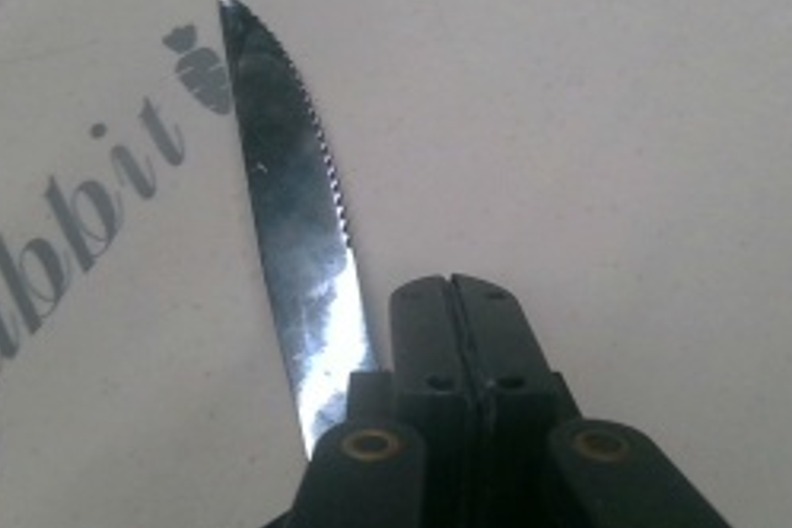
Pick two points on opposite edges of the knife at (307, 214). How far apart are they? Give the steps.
Physical size ≈ 1.5 cm
Opposite edges: (256, 226), (340, 208)
Apparent size = sqrt((340 - 256)^2 + (226 - 208)^2) = 86 px
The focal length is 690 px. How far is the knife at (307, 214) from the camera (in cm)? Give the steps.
Distance from the camera = focal length * physical size / apparent size = 690 * 1.5 / 86 = 12.0 cm
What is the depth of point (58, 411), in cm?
11.4
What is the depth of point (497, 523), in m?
0.08
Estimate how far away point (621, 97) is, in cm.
12.4
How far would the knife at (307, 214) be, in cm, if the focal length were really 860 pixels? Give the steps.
Distance from the camera = focal length * physical size / apparent size = 860 * 1.5 / 86 = 15.0 cm
